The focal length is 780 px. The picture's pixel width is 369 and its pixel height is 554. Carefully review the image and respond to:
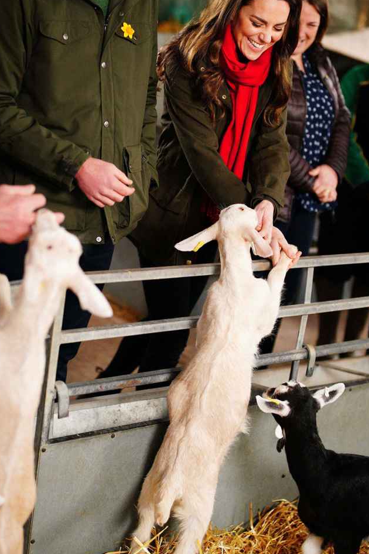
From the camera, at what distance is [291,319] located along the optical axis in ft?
16.9

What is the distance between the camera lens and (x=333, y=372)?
2967 millimetres

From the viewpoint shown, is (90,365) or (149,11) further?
(90,365)

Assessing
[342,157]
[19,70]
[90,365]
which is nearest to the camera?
[19,70]

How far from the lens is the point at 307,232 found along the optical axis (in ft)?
10.8

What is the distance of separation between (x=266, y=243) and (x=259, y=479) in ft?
2.85

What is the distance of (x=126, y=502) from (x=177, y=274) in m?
0.67

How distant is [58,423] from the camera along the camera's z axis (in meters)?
2.02

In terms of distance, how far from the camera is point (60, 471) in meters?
2.03

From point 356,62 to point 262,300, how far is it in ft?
13.5

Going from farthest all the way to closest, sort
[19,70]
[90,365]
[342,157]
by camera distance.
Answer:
[90,365], [342,157], [19,70]

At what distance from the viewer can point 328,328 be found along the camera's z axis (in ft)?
12.9

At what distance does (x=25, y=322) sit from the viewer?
4.86 feet

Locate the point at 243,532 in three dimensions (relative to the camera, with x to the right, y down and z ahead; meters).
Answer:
(0.19, 0.82, 2.55)

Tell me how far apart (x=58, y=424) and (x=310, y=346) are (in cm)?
89

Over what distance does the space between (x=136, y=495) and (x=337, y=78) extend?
199 cm

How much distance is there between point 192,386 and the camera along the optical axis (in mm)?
2044

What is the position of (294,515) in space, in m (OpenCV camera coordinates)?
(0.36, 0.78, 2.62)

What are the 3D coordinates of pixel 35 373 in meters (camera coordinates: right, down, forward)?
(-0.29, 0.19, 1.51)

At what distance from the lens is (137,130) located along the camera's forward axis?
2252 mm

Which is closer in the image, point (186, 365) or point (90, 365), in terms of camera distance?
point (186, 365)

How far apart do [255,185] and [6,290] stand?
1174mm
